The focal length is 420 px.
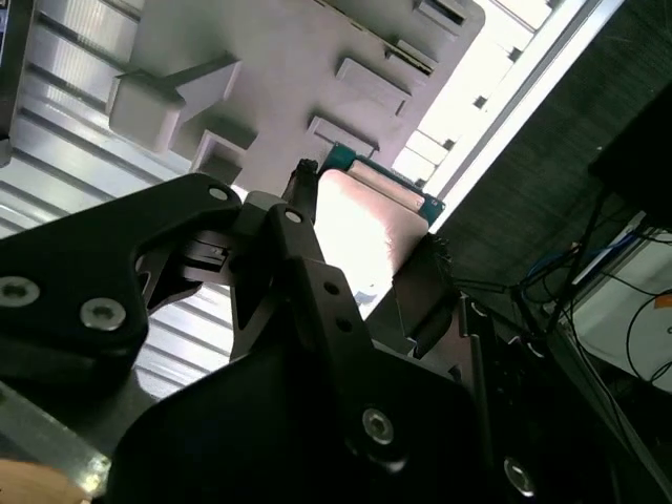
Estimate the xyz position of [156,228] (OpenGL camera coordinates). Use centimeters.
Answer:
(-3.6, 0.4, -8.5)

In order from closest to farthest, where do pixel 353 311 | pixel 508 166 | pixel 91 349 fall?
pixel 91 349 → pixel 353 311 → pixel 508 166

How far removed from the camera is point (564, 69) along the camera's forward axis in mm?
309

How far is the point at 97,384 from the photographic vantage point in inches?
2.42

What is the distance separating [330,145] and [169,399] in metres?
0.290

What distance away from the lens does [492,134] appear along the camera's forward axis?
0.337 meters

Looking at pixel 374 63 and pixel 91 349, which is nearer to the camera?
pixel 91 349

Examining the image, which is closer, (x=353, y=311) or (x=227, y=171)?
(x=353, y=311)

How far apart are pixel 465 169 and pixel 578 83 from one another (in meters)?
0.954

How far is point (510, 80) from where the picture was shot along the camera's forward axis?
31.5 centimetres

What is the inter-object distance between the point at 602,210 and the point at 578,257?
20.7 cm

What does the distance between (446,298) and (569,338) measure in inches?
45.89

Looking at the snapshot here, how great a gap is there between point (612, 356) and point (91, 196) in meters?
1.561

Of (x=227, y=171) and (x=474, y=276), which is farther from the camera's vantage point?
(x=474, y=276)

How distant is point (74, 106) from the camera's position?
341 mm

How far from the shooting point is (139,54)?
1.028 ft

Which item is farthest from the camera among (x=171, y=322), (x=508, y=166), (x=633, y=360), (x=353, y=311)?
(x=633, y=360)

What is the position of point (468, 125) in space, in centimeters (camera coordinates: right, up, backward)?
(10.8, 10.0, -33.4)

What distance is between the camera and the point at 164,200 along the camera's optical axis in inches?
3.69

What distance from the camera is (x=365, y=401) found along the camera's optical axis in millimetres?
65

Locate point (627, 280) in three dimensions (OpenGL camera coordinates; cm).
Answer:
(85.9, -9.0, -120.7)

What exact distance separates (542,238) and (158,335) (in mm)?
1204

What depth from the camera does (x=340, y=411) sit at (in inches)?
2.41
